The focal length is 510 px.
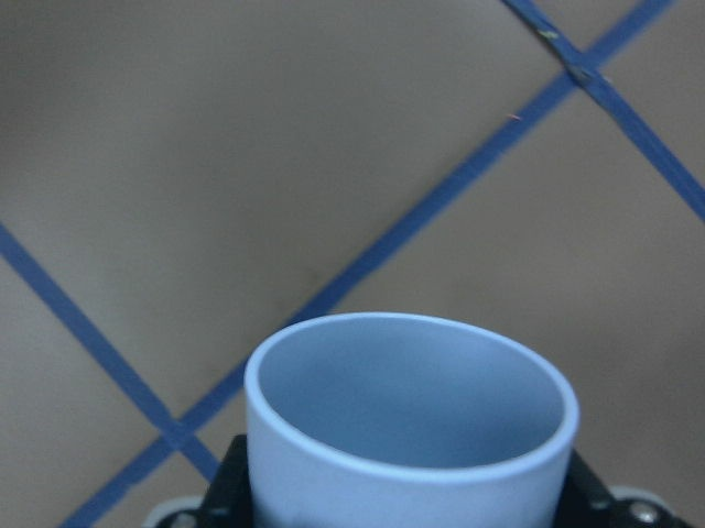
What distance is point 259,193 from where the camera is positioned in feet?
0.743

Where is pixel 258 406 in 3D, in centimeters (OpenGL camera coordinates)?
(-2.3, -3.4, -12.3)

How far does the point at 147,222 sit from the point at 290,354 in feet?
0.363

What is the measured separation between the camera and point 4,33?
227 mm

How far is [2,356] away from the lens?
227mm

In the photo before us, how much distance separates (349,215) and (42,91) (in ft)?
0.484

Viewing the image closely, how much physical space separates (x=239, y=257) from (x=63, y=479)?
0.126m

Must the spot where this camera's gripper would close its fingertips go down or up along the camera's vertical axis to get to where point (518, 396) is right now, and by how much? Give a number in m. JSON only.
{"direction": "up", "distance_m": 0.019}

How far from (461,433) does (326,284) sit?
92 millimetres

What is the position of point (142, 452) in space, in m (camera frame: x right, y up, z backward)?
(-0.093, -0.083, -0.226)

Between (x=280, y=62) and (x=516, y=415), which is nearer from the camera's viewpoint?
(x=516, y=415)

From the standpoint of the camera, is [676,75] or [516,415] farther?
[676,75]

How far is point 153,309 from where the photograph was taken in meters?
0.226

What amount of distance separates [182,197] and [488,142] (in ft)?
0.452

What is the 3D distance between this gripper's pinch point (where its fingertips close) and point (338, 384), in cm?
2.6

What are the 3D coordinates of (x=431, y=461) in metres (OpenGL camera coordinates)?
(0.025, -0.063, -0.164)

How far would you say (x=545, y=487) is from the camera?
116mm

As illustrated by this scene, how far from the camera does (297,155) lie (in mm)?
226

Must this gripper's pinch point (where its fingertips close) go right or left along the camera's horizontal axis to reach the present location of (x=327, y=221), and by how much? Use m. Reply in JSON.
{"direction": "left", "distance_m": 0.024}

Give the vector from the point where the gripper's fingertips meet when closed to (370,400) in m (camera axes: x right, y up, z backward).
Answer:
(-0.007, 0.015, -0.003)

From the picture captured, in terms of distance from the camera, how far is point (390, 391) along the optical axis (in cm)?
16.4

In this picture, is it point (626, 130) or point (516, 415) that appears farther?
point (626, 130)

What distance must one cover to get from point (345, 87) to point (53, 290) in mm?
158

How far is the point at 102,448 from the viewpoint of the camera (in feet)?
0.742

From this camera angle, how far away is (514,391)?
0.153 m
